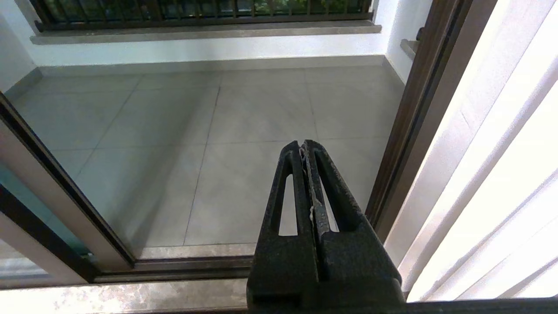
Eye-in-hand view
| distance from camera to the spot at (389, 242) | 46 in |
